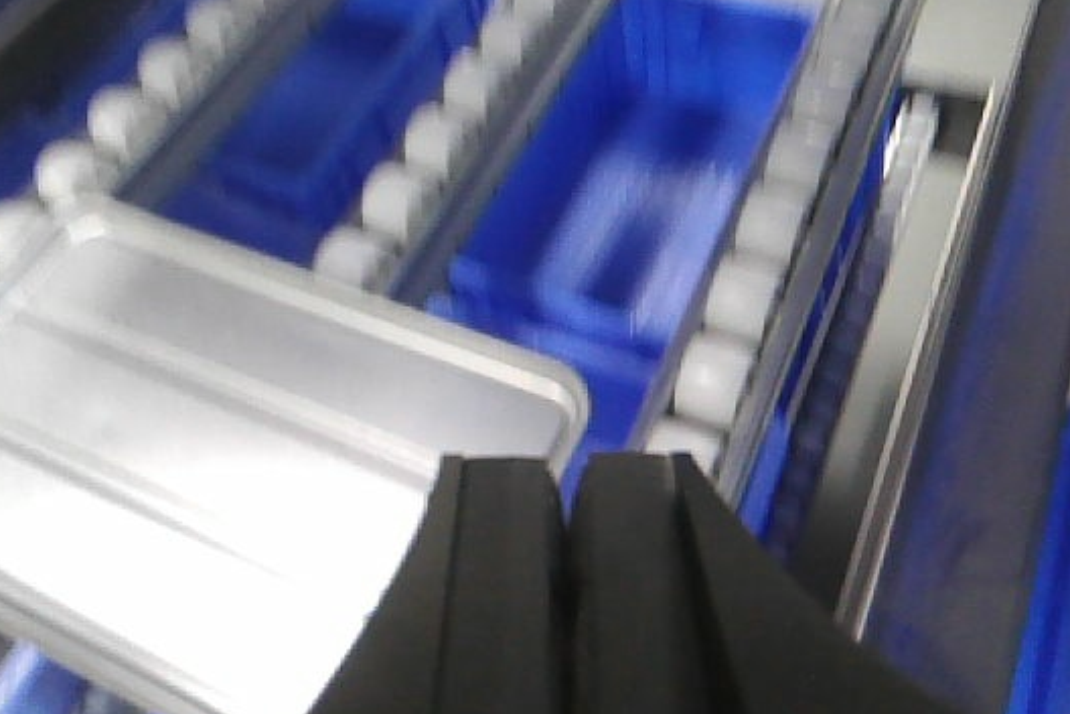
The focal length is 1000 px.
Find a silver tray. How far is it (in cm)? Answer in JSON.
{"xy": [179, 439], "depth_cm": 33.7}
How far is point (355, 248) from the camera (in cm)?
44.9
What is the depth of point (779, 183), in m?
0.43
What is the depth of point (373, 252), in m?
0.44
